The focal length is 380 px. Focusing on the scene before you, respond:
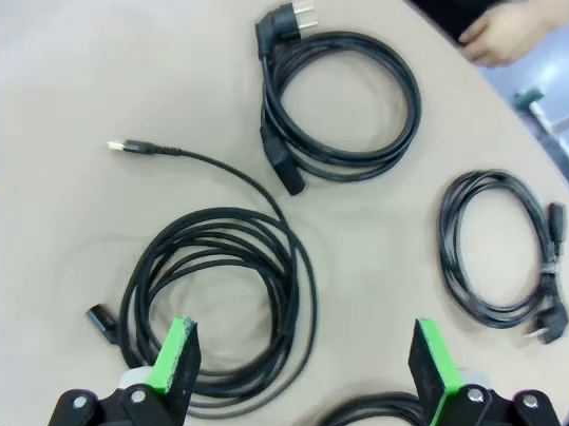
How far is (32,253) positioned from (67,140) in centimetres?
9.9

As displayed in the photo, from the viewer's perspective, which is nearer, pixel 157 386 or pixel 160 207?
pixel 157 386

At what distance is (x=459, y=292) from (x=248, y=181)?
21.4 cm

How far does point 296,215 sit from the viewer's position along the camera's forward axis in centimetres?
31.0

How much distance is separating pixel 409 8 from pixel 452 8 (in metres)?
0.216

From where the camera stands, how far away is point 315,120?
32.8cm

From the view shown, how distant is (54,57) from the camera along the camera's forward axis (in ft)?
0.969

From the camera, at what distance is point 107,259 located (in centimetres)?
27.7

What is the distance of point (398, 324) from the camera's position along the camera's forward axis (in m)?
0.310

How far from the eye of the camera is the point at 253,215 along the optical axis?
0.952 ft

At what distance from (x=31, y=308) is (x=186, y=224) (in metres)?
0.151

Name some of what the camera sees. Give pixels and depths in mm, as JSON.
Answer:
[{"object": "mains-plug coil", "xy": [272, 124], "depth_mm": 310}, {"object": "small coil", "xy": [448, 235], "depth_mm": 331}, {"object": "loose coil", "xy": [220, 223], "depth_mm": 292}]

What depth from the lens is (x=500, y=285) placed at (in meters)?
0.336

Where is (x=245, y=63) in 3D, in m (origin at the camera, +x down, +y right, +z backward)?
(-0.135, -0.036, -0.326)

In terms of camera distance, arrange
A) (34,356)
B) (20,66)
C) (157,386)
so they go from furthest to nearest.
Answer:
(20,66), (34,356), (157,386)

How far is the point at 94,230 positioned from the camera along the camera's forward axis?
0.279 m

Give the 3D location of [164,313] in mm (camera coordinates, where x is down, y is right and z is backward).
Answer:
(77, -93, -278)

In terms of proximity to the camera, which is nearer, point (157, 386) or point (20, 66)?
point (157, 386)
